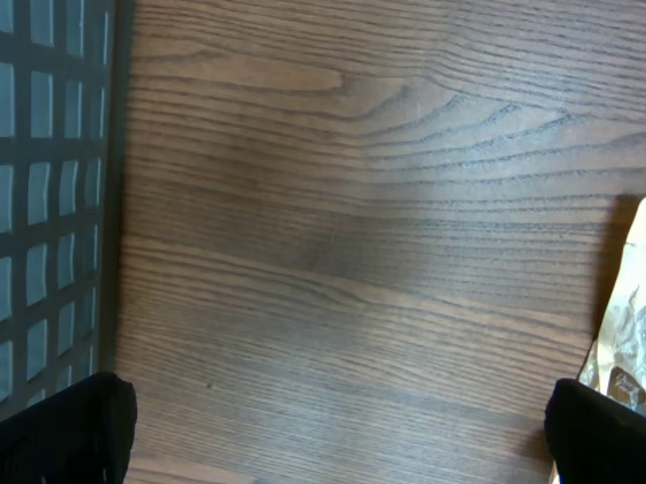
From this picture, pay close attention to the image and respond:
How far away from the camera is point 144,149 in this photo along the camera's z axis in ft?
0.924

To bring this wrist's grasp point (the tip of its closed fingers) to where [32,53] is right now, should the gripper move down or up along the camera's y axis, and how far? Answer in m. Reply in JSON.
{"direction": "up", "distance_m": 0.110}

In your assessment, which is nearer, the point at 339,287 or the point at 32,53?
the point at 32,53

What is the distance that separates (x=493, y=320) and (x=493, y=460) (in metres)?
0.102

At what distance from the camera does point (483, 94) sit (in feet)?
0.824

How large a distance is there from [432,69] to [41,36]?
0.635ft

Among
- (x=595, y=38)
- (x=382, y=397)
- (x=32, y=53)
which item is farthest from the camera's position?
(x=382, y=397)

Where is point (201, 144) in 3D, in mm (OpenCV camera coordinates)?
(-76, -61, 277)

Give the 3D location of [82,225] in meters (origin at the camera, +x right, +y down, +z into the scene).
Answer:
(-0.129, -0.009, 0.237)

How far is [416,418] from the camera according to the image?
295mm

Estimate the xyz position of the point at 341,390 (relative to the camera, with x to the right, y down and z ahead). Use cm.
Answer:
(1.3, 10.2, 29.8)

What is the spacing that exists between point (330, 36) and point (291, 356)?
20.4cm

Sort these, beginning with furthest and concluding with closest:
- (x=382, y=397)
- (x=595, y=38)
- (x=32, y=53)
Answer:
(x=382, y=397), (x=595, y=38), (x=32, y=53)

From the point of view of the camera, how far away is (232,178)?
0.914 feet

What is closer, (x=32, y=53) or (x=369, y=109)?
(x=32, y=53)

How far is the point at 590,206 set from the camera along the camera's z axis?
0.255m

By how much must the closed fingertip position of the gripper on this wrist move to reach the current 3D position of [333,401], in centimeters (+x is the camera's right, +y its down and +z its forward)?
(0.5, 7.6, 20.5)

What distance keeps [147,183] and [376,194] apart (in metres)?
0.147

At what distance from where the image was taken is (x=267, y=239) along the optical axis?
0.929ft

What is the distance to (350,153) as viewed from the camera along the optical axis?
267 mm

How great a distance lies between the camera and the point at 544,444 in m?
0.288

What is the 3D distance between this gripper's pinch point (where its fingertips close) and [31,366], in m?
0.174

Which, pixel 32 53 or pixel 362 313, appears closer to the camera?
pixel 32 53

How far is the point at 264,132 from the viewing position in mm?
271

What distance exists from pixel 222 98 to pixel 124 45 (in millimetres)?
64

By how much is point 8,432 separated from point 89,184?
7.79 inches

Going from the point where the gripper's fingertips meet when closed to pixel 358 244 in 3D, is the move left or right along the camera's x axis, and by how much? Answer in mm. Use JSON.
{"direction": "right", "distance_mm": 21}
